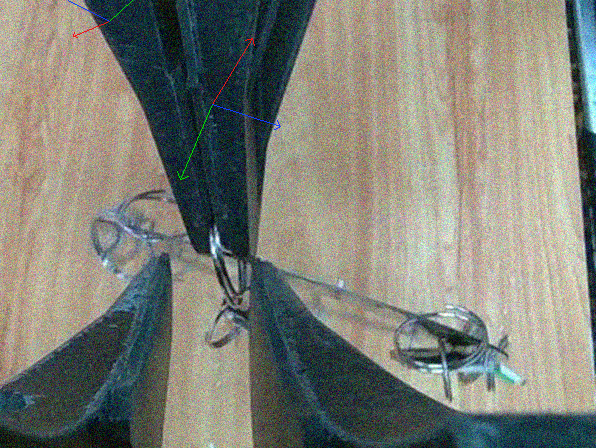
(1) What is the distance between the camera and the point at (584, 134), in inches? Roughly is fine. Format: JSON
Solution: {"estimate_in": 17}
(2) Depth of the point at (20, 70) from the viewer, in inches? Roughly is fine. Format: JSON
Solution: {"estimate_in": 19}
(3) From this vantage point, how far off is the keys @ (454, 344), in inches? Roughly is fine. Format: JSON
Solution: {"estimate_in": 16}
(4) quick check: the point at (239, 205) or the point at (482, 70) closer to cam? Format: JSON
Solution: {"estimate": "point at (239, 205)"}
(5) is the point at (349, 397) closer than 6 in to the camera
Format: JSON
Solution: {"estimate": true}
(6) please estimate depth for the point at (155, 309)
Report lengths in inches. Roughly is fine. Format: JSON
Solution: {"estimate_in": 4}
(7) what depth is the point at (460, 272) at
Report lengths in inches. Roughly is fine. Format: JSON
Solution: {"estimate_in": 16}
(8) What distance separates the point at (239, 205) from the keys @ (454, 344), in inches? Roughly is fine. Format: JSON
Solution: {"estimate_in": 11}
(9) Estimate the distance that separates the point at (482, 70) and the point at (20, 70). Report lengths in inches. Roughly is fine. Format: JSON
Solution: {"estimate_in": 13}
